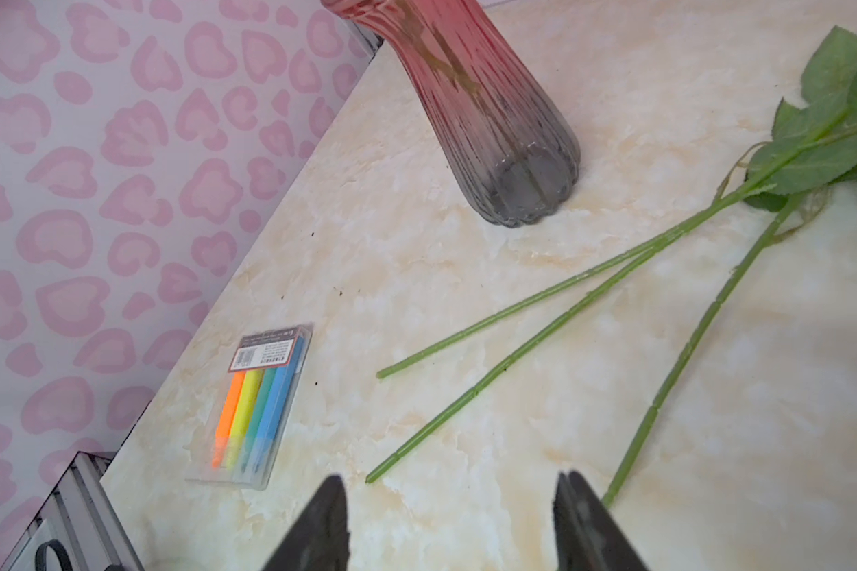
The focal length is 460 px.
Query: If you faced the camera, which of your ears, left or right, would be nearer to the stem at column 792, row 205?
Result: left
Query: In a left-right mirrored copy of the photo, which side of the red vase at column 509, row 142 is the stem at column 792, row 205 on, right or left?
Result: left
